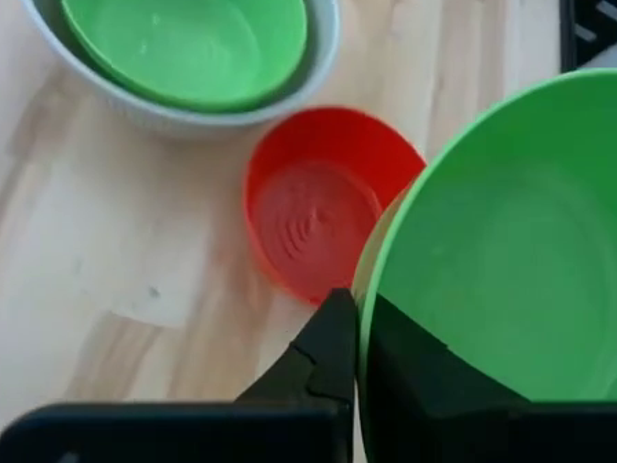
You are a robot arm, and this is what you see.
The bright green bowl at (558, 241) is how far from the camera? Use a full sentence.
The bright green bowl at (558, 241) lies at roughly 144 mm from the camera.

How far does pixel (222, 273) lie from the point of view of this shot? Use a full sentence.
The depth at pixel (222, 273) is 272 mm.

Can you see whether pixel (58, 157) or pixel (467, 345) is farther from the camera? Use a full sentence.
Comparing pixel (58, 157) with pixel (467, 345), the object at greater depth is pixel (58, 157).

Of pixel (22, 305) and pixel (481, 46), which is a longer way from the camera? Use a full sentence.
Of pixel (22, 305) and pixel (481, 46), the more distant from the viewpoint is pixel (481, 46).

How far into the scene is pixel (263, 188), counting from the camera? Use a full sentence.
In camera coordinates, pixel (263, 188) has a depth of 277 mm.

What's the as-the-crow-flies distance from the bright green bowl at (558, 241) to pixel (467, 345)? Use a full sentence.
Pixel (467, 345) lies at a distance from the bright green bowl at (558, 241) of about 46 mm.

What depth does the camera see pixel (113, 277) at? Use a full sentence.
From the viewpoint of this photo, pixel (113, 277) is 247 mm away.

